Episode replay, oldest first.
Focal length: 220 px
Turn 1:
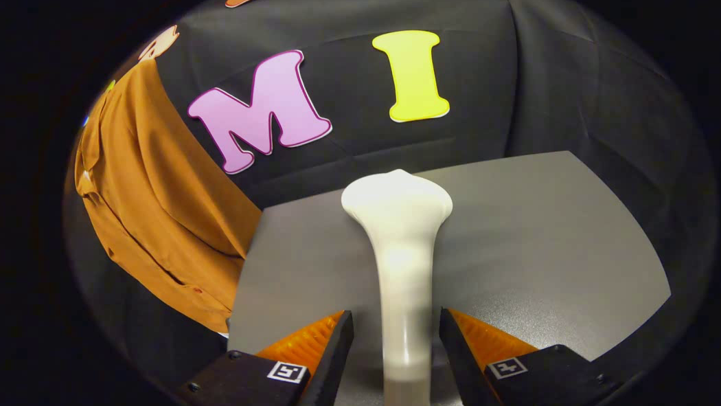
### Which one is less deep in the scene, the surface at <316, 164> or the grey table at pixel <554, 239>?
the grey table at pixel <554, 239>

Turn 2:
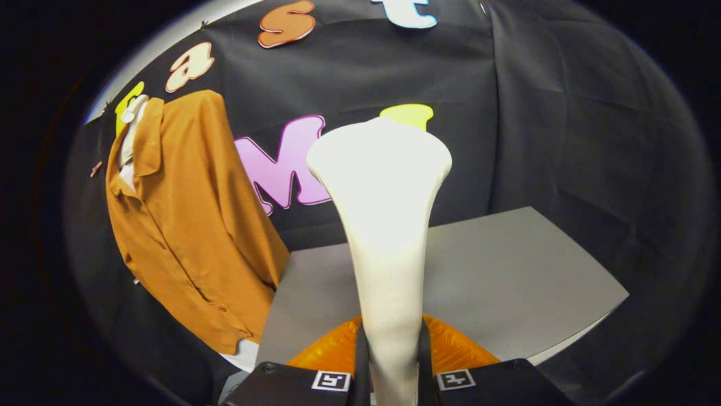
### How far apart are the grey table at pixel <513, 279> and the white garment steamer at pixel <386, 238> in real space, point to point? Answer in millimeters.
246 mm

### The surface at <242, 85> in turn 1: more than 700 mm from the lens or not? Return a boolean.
false

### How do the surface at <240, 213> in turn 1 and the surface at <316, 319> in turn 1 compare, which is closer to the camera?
the surface at <316, 319> in turn 1

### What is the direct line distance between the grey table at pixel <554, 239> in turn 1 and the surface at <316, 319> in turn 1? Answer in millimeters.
254 mm

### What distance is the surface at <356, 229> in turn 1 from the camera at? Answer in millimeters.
259 mm

